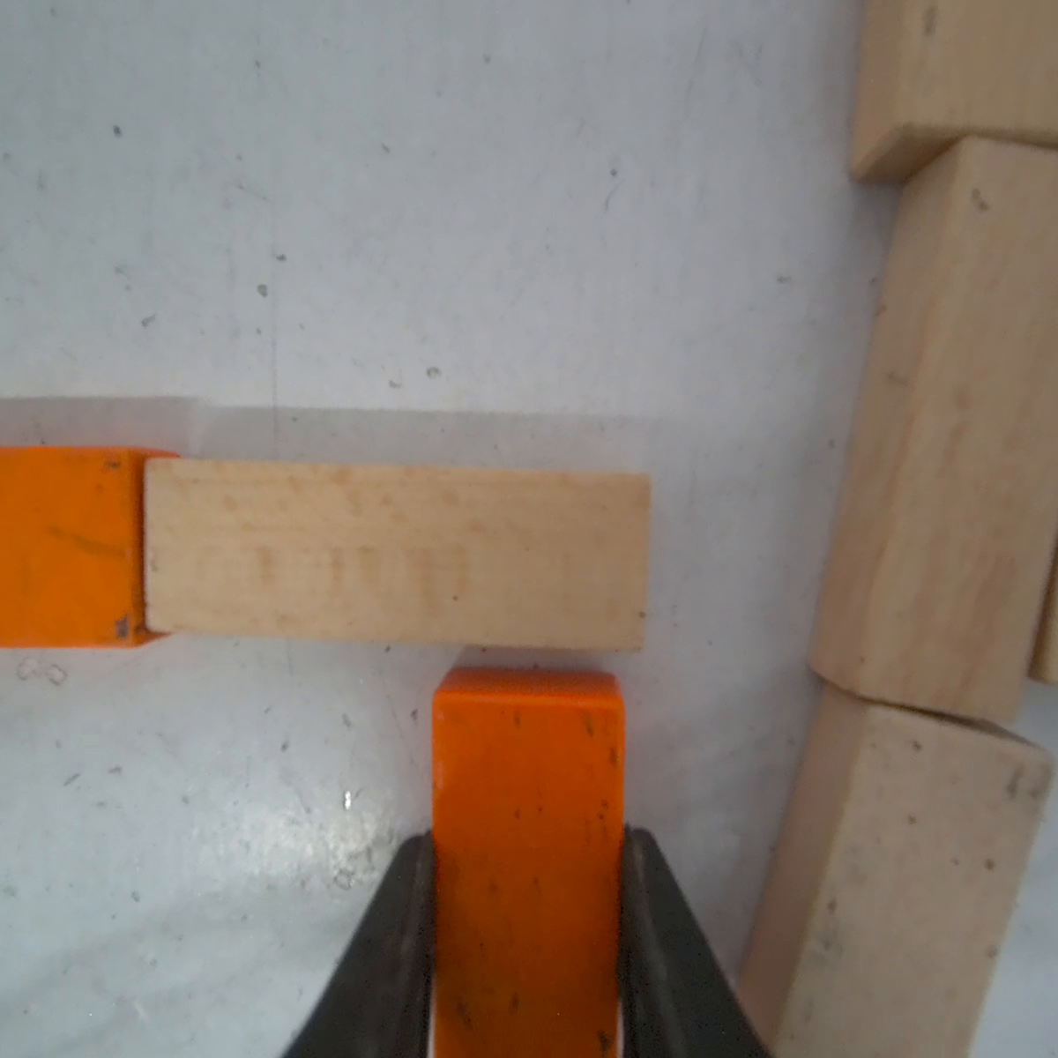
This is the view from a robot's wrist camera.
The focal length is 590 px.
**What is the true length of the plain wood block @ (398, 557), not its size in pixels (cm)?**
7.6 centimeters.

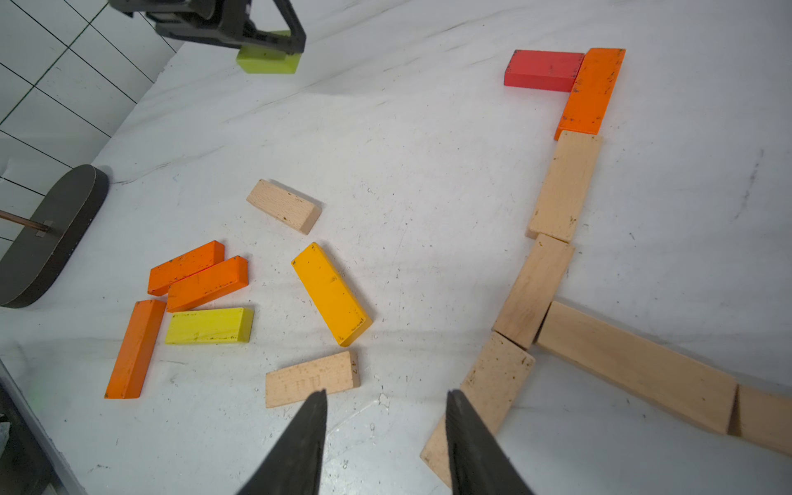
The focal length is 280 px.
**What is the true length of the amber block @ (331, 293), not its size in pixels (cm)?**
9.1 centimeters.

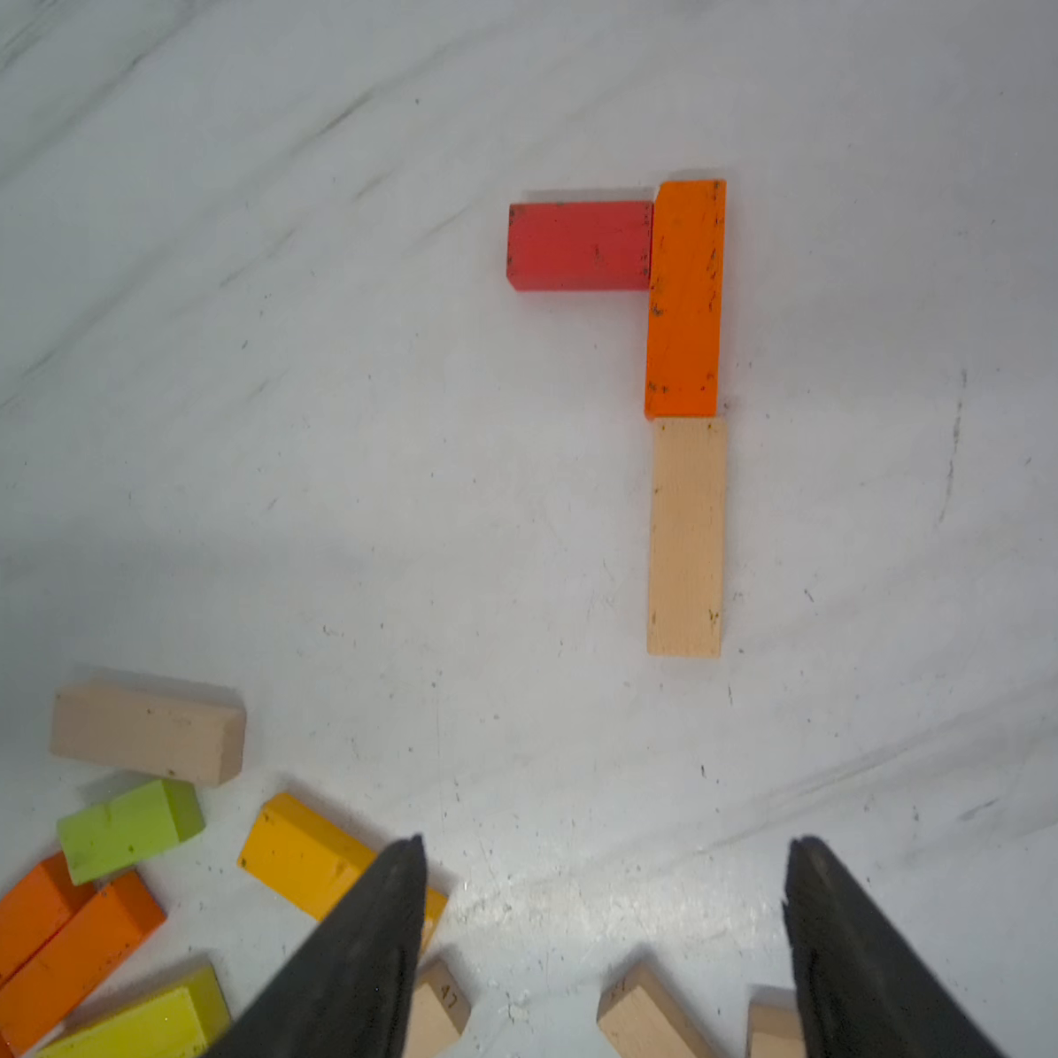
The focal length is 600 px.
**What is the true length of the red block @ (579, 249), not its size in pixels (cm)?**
6.0 centimeters.

